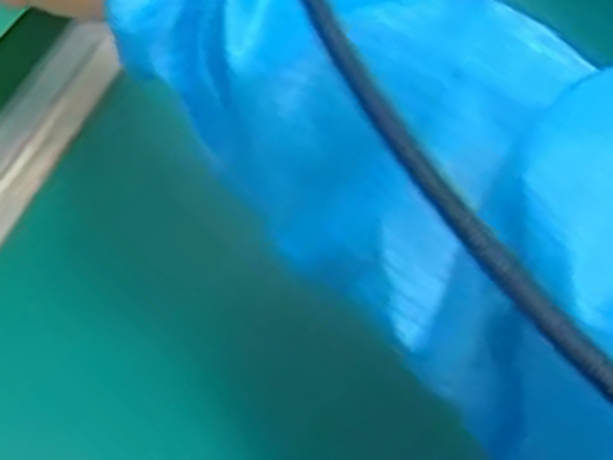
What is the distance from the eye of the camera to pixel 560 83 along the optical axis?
349 millimetres

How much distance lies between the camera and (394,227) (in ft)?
1.20

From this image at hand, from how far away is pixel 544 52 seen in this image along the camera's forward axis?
36.2 centimetres

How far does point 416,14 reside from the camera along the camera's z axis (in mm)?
377

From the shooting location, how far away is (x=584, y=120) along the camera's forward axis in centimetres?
33.7

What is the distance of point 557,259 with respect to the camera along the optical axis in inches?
11.94

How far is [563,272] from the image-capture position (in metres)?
0.30

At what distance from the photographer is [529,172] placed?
321 mm

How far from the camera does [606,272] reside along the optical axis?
29.8 cm
